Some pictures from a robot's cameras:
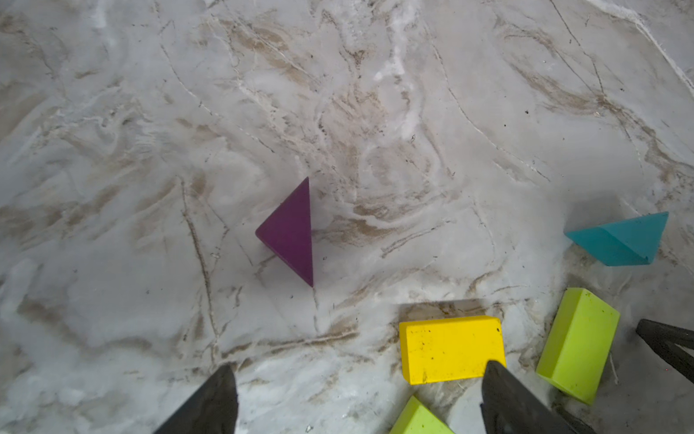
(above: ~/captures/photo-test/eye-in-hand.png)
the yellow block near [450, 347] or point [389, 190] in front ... the yellow block near [450, 347]
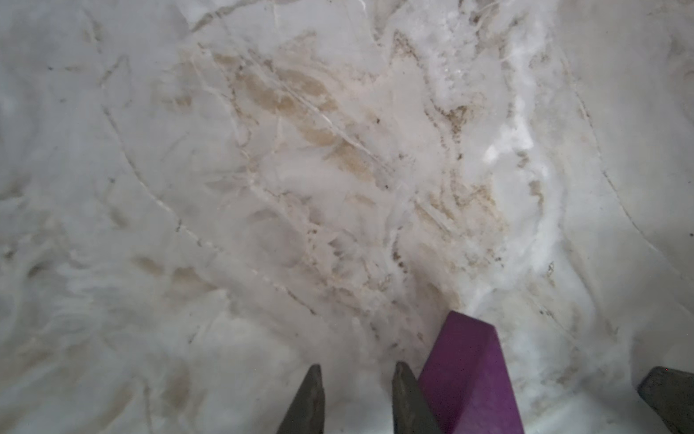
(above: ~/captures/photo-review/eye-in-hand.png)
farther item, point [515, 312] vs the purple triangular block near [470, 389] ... point [515, 312]
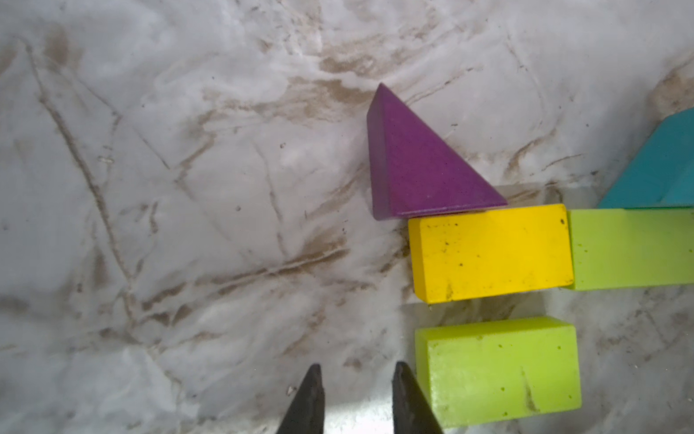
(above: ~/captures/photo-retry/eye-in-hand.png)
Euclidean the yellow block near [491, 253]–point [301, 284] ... 7.3 centimetres
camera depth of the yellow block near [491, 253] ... 11.0 centimetres
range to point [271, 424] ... 11.6 centimetres
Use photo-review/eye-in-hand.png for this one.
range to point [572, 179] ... 12.7 centimetres
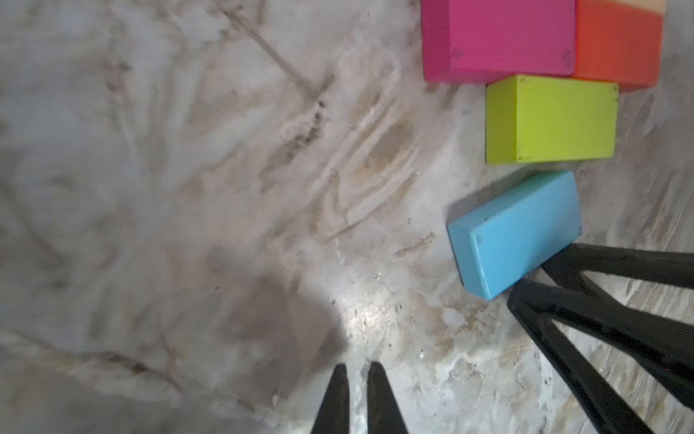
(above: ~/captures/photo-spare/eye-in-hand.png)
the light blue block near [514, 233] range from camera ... 11.3 centimetres
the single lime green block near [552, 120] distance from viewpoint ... 11.1 centimetres
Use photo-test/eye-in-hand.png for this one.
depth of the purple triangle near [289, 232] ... 16.0 centimetres
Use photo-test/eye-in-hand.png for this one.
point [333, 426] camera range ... 17.3 centimetres
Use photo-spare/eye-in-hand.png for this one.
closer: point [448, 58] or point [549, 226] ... point [448, 58]
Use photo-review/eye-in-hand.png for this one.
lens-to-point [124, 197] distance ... 10.6 centimetres
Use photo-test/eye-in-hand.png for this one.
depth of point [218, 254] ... 18.2 centimetres
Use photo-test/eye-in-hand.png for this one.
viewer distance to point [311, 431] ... 17.1 centimetres
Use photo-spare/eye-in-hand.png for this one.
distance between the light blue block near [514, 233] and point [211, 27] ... 12.0 centimetres
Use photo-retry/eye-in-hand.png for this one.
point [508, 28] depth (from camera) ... 13.1 centimetres
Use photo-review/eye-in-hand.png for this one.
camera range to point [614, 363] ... 12.0 centimetres
